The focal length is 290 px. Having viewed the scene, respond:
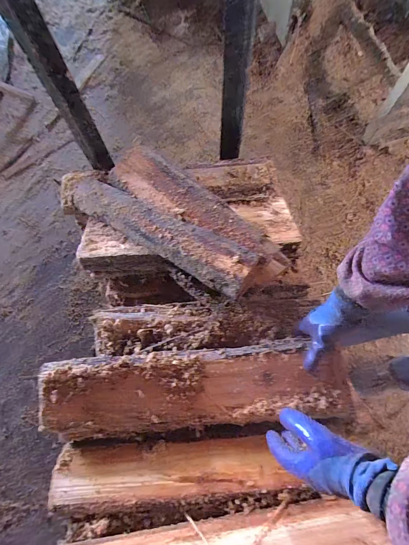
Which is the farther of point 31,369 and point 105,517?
point 31,369

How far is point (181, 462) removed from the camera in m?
0.481

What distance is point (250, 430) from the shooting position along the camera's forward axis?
49.8 cm

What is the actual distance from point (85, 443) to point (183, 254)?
0.381 m

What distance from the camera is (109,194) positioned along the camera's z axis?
71.0cm

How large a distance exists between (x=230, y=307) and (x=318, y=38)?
1.860m

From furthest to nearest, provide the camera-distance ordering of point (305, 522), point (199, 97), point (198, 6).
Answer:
point (198, 6)
point (199, 97)
point (305, 522)

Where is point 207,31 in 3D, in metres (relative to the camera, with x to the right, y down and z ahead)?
(0.017, -1.432, 1.729)

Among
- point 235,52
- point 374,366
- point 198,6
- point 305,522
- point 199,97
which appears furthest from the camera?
point 198,6

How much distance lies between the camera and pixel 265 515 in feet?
1.452

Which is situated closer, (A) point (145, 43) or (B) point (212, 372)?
(B) point (212, 372)

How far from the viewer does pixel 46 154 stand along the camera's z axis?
1341mm

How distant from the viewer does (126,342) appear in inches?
22.40

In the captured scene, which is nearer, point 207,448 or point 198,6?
point 207,448

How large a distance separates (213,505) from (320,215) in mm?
1092

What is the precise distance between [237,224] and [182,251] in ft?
0.422

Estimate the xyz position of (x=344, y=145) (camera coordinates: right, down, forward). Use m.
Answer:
(0.658, -0.601, 1.374)

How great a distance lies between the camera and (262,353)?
0.497 metres

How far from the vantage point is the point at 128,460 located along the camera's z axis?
48.7cm

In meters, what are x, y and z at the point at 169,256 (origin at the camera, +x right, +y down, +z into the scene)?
(-0.073, -0.034, 0.618)

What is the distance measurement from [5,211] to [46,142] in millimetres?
389

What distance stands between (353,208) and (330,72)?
3.054 ft

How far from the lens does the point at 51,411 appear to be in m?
0.483
